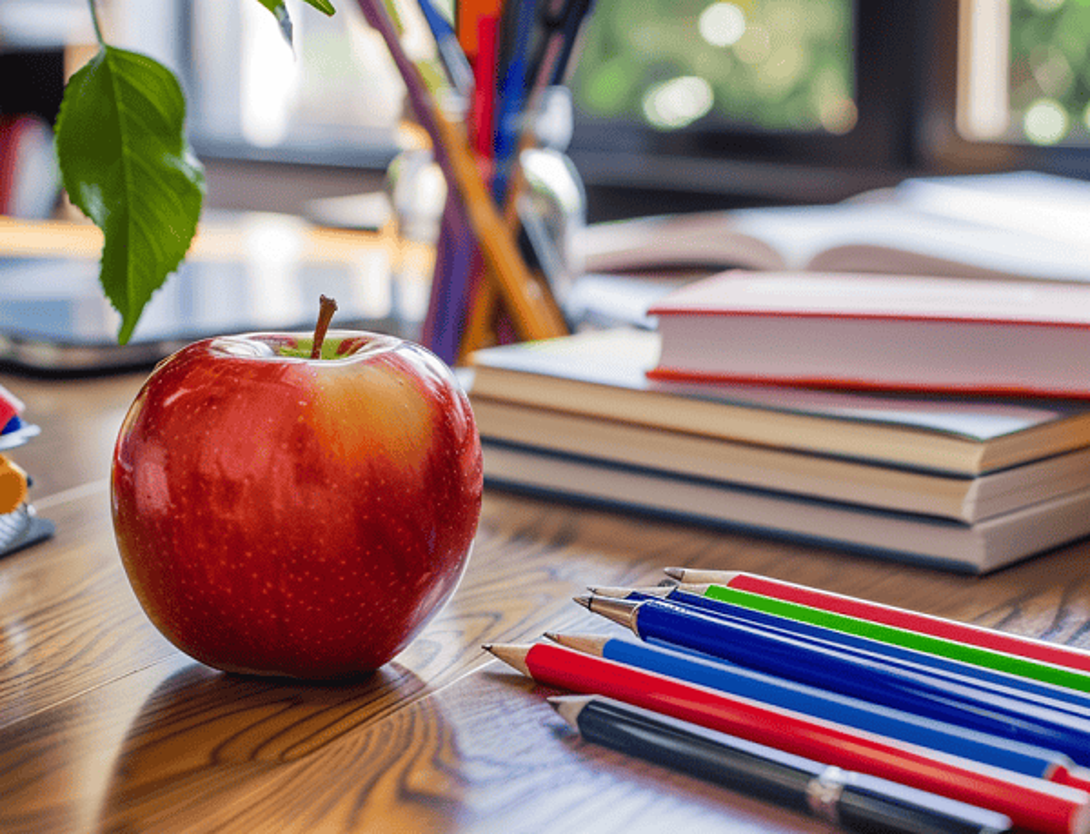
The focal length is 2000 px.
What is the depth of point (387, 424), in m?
0.426
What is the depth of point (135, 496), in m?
0.428
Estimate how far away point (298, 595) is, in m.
0.422
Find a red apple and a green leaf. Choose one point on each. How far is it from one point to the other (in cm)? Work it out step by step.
Red apple: pixel (297, 498), depth ≈ 41.8 cm
Green leaf: pixel (129, 173), depth ≈ 44.9 cm
Gap across the image ≈ 8.3 cm
Depth gap = 44.9 − 41.8 = 3.1 cm
Straight-line distance = √(gap across the image² + depth gap²) = √(8.3² + 3.1²) = 8.9 cm
